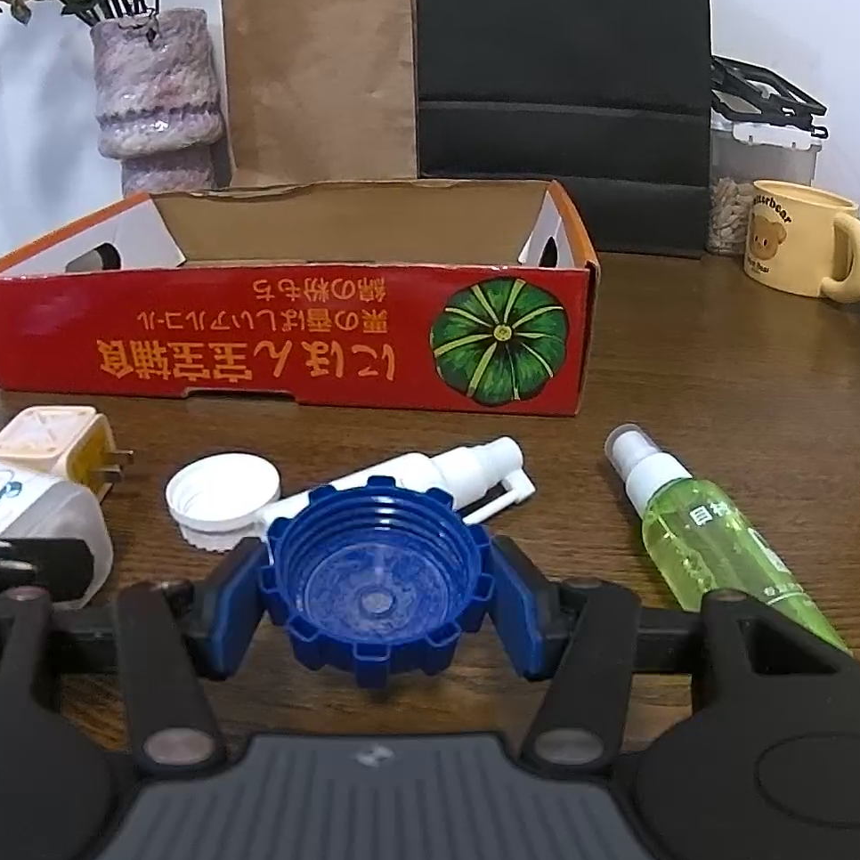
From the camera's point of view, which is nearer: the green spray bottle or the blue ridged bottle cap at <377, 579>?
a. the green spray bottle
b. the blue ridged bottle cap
b
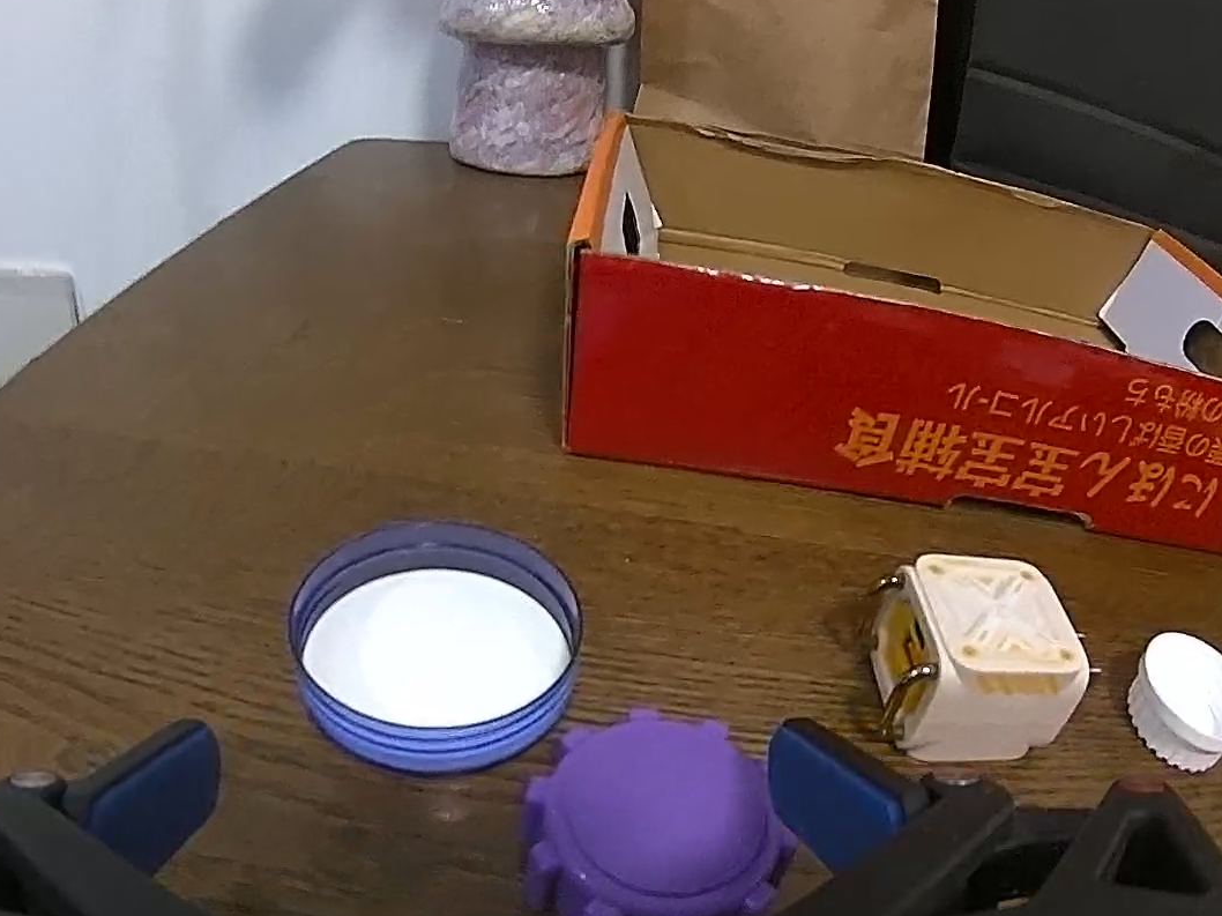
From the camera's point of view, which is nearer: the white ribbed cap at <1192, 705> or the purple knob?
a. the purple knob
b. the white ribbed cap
a
